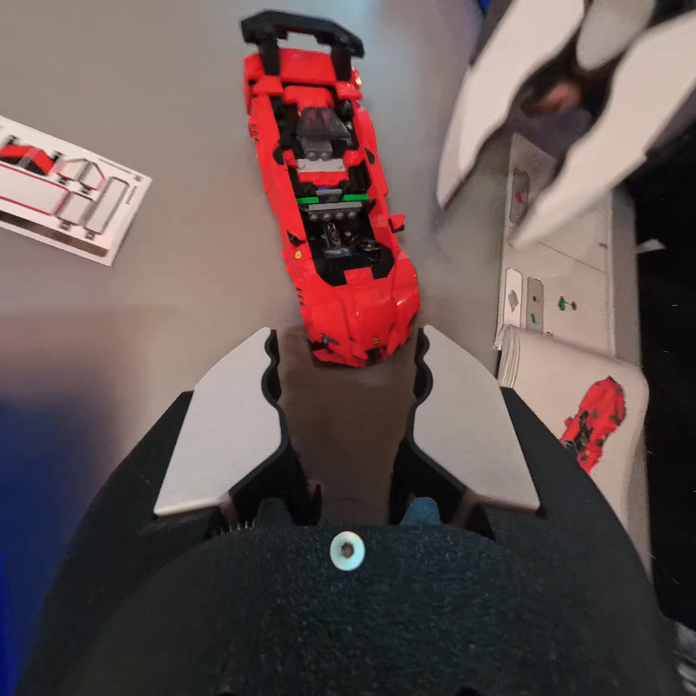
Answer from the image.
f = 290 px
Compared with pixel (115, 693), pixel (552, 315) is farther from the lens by 20cm.
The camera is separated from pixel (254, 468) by 7cm.
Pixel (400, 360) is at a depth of 19cm.
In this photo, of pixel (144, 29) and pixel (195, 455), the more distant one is pixel (144, 29).
